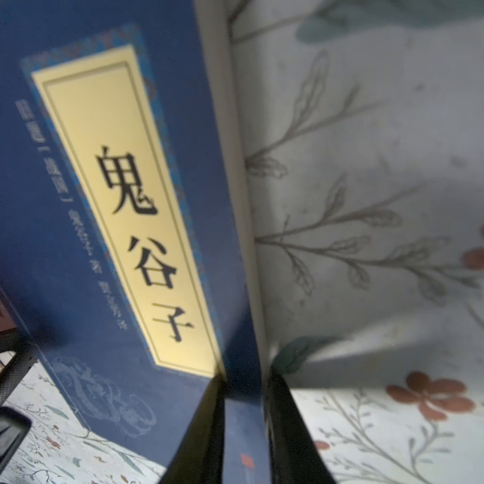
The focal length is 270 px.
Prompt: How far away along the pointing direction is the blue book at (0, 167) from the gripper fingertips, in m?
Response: Approx. 0.022 metres.

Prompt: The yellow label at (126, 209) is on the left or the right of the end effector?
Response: left

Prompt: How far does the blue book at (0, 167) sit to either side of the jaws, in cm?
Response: Roughly 8.0 centimetres left for the blue book at (0, 167).

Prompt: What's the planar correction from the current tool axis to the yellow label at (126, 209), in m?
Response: To line the gripper up with the yellow label at (126, 209) in its own frame, it should move 0.034 metres left and 0.061 metres up.

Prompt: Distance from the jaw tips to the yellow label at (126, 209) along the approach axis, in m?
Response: About 0.006 metres, forward only.

